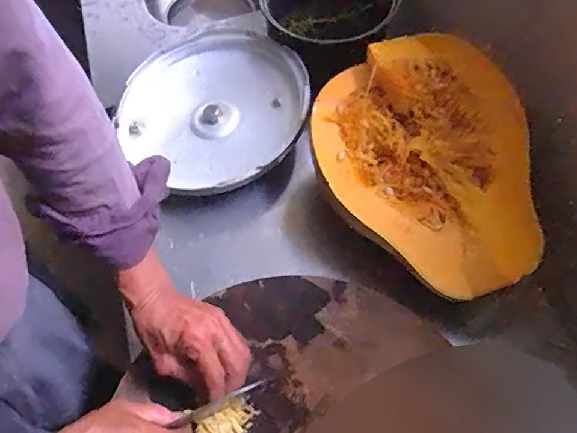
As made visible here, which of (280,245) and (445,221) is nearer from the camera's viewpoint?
(445,221)

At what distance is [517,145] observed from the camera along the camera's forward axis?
52.9cm

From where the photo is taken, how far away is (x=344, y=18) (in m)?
0.725

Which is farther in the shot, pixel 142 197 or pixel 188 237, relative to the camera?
pixel 188 237

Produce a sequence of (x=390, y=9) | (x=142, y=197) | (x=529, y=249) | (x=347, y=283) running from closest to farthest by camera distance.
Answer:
(x=142, y=197), (x=529, y=249), (x=347, y=283), (x=390, y=9)

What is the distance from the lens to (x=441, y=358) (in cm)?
51.4

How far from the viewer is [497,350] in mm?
498

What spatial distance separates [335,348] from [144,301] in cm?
21.4

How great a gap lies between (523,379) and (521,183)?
0.195m

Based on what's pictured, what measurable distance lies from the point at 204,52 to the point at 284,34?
0.130 meters

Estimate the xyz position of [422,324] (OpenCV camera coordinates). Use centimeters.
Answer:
(14.1, 11.6, 52.9)

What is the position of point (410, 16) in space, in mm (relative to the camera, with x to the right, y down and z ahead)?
(164, -274, 669)

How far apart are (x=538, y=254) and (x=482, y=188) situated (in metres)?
0.087

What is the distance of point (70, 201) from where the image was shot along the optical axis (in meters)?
0.401

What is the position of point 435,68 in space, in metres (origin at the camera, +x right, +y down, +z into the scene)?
(0.166, -0.170, 0.564)

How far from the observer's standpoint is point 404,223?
54.0 centimetres

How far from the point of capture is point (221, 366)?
45.3cm

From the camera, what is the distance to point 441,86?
560 mm

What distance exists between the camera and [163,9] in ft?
3.551

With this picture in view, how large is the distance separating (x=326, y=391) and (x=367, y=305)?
0.349 feet

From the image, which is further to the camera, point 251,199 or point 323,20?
point 323,20

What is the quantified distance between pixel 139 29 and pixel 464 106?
58.6 cm

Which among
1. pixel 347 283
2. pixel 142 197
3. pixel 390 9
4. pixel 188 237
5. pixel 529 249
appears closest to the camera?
pixel 142 197
